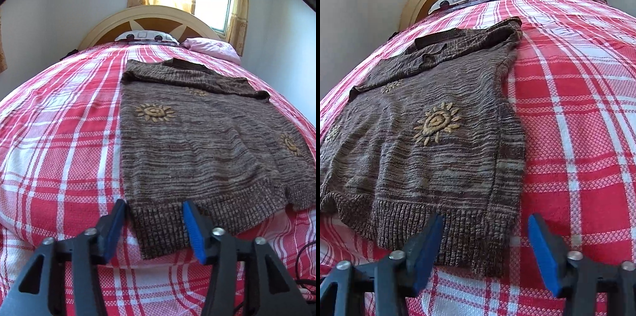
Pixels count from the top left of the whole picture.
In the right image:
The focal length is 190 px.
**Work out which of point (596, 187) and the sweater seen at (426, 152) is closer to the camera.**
It looks like point (596, 187) is nearer.

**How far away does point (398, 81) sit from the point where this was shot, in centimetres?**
Estimated at 34.7 centimetres.

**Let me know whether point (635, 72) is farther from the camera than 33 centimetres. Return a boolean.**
false

